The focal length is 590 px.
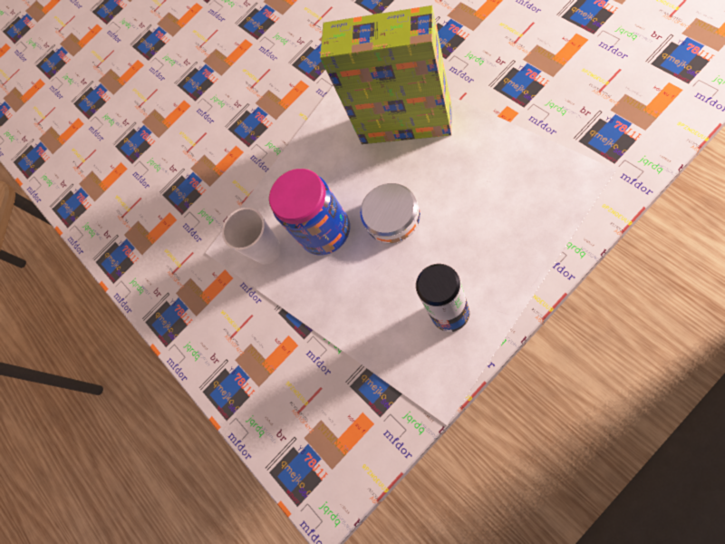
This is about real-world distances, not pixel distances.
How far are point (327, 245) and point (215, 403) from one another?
0.929ft

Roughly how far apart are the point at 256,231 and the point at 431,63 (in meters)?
0.357

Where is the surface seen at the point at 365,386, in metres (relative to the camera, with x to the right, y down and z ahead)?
(0.004, 0.158, 0.806)

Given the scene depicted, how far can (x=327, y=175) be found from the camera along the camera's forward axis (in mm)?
932

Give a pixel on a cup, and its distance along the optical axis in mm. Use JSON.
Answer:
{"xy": [247, 231], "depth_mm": 889}

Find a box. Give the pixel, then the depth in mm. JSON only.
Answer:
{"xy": [389, 74], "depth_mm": 770}

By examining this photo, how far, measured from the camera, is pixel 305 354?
0.844 m

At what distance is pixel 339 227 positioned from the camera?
842mm

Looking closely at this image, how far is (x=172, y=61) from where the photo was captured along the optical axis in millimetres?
1108

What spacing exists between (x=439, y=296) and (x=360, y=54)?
1.050 ft

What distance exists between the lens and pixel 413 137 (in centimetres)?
90.8

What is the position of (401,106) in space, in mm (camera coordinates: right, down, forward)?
(56, -235, 834)

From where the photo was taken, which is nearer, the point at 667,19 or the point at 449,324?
the point at 449,324

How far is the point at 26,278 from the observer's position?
1.818 metres

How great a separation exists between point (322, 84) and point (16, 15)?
0.774m

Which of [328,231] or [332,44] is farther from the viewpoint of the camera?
[328,231]

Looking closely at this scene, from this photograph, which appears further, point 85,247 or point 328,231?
point 85,247

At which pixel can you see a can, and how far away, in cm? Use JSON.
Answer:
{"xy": [390, 213], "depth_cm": 84.2}

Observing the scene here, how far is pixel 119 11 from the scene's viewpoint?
1.194 meters

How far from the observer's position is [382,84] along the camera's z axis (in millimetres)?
790
